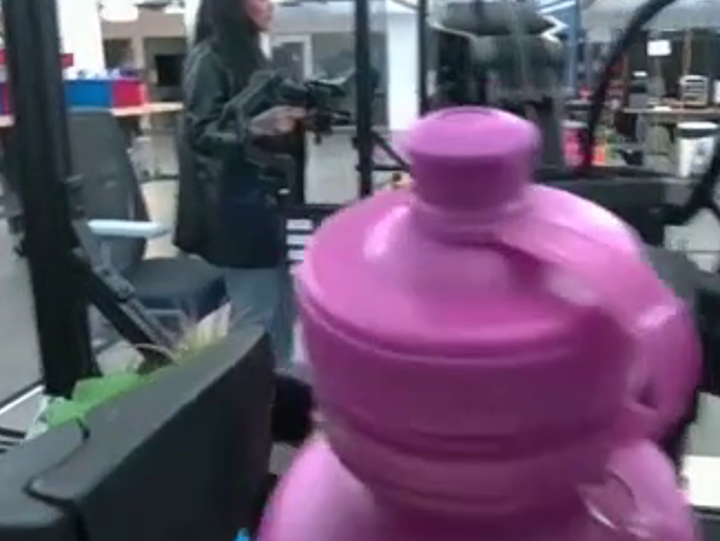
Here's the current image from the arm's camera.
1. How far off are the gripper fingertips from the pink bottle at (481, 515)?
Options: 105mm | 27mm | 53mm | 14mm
27mm
